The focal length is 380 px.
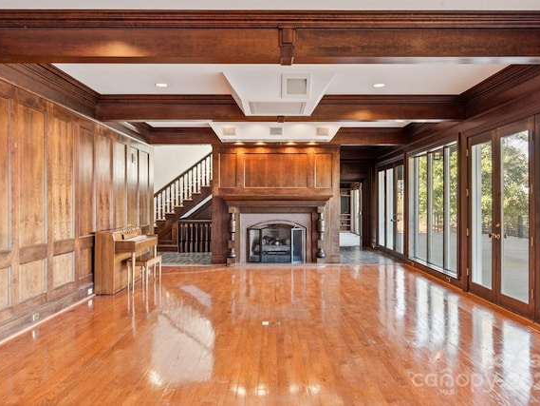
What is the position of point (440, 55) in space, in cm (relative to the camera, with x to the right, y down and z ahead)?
(141, -122, 313)

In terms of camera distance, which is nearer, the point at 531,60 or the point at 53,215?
the point at 531,60

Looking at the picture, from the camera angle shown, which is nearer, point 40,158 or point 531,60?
point 531,60

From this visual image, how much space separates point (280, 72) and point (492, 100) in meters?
2.91

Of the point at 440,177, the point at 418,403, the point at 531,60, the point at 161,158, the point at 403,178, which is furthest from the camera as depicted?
the point at 161,158

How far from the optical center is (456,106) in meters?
5.60

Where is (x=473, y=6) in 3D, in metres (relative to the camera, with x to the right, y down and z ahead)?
(1.57, -1.52, 2.92)

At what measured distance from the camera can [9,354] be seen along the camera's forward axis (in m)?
3.44

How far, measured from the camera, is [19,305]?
401cm

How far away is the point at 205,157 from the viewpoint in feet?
34.8

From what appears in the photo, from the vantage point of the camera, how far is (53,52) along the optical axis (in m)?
3.14

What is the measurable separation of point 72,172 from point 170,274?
2.85 m

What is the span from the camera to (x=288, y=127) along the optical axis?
680cm

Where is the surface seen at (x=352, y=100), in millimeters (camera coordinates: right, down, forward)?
(1198, -1486, 5513)

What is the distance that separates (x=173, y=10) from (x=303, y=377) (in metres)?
3.01

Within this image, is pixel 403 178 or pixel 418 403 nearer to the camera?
pixel 418 403

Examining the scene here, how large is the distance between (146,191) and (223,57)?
497 centimetres

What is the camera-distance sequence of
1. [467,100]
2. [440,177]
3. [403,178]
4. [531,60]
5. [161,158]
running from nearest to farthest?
[531,60] → [467,100] → [440,177] → [403,178] → [161,158]

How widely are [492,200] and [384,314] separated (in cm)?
221

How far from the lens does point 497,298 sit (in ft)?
16.1

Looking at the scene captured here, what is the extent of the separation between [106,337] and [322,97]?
385cm

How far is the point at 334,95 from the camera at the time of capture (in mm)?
5462

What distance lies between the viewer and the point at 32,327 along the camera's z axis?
13.6 feet
